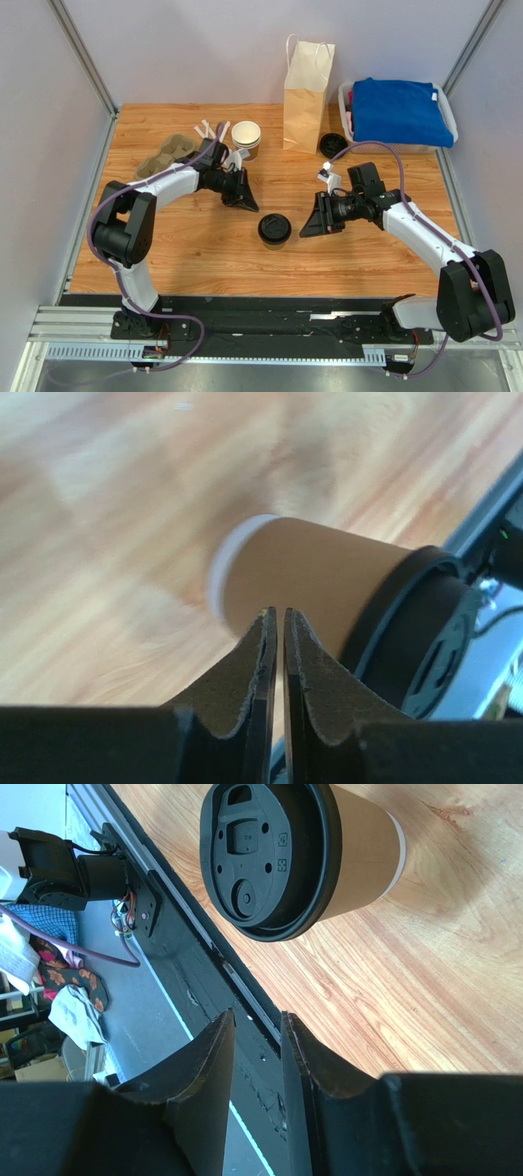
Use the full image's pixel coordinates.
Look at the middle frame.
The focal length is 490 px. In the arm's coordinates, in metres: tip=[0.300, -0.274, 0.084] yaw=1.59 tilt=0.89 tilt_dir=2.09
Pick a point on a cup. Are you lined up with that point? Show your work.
Cup: pixel (309, 580)
Where the gripper would land if it went straight down: (143, 544)
Gap right in the picture: about 0.037 m
Gap up in the picture: about -0.010 m
Picture right, in the arm's axes = (cos(yaw), sin(yaw)) = (cos(1.59), sin(1.59)) = (-0.019, 1.000)
Picture up, in the arm's axes = (-sin(yaw), cos(yaw)) = (-1.000, -0.019)
Move = gap right * picture right + gap up * picture up = 0.037 * (-0.019, 1.000) + (-0.010) * (-1.000, -0.019) = (0.009, 0.037) m
Goal = tip + move = (0.300, -0.274) + (0.009, 0.037) = (0.309, -0.237) m
Distance to move = sqrt(0.009^2 + 0.037^2) = 0.038 m
Lined up (within 0.02 m)? 0.038 >= 0.02, so no
